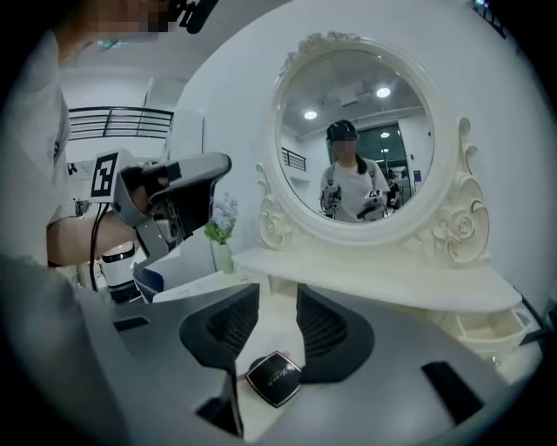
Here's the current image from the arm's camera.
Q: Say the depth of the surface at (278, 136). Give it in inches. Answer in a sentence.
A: The surface at (278, 136) appears at a camera distance of 17.1 inches.
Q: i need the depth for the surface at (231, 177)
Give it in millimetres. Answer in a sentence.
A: In this image, the depth of the surface at (231, 177) is roughly 643 millimetres.
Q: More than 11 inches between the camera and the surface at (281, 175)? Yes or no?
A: yes
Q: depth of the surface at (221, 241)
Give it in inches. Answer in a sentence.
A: The surface at (221, 241) is at a depth of 19.6 inches.
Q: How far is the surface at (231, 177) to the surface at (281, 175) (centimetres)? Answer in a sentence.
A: As the crow flies, the surface at (231, 177) to the surface at (281, 175) is 34.1 centimetres.
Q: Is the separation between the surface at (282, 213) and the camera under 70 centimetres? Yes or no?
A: yes
